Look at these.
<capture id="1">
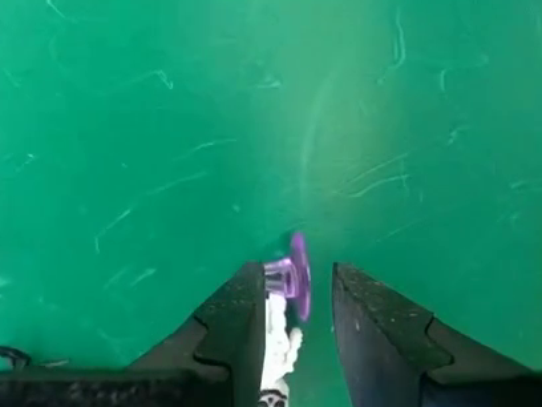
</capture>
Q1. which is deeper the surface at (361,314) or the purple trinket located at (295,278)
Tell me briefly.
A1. The purple trinket located at (295,278), it's more distant.

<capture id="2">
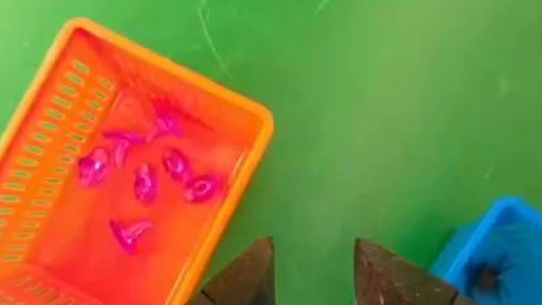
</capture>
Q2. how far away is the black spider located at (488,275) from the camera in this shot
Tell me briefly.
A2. I'd estimate 23.7 cm.

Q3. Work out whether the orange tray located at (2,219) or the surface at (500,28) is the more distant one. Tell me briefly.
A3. The more distant is the surface at (500,28).

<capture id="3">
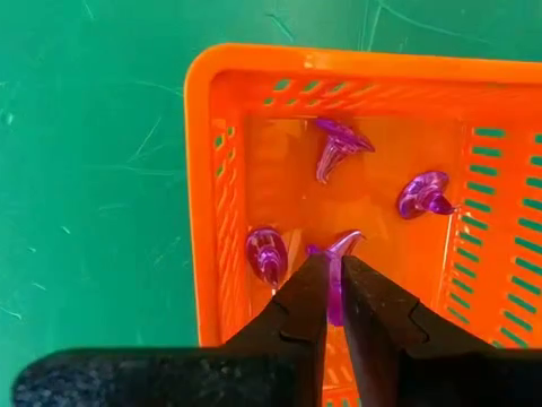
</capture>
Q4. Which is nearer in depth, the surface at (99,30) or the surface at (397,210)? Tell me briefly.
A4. The surface at (99,30) is in front.

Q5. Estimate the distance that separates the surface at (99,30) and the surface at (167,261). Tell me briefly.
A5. Just about 7.8 cm.

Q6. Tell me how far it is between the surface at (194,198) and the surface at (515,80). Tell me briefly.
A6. 7.2 cm

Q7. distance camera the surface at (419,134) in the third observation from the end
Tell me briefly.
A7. The surface at (419,134) in the third observation from the end sits about 12.9 cm away.

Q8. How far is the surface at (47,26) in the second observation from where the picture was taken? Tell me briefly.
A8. Depth: 26.9 cm.

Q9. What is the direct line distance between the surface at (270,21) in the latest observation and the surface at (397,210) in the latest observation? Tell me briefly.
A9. About 8.2 cm, straight-line.

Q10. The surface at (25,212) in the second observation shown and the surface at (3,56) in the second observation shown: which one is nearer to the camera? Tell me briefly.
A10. The nearer one is the surface at (25,212) in the second observation shown.

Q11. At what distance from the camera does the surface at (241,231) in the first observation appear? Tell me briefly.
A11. That's 12.3 cm.

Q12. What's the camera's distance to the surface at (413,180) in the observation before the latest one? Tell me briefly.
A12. Its depth is about 25.2 cm.

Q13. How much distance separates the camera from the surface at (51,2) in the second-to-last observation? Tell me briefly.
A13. It's about 27.1 cm away.

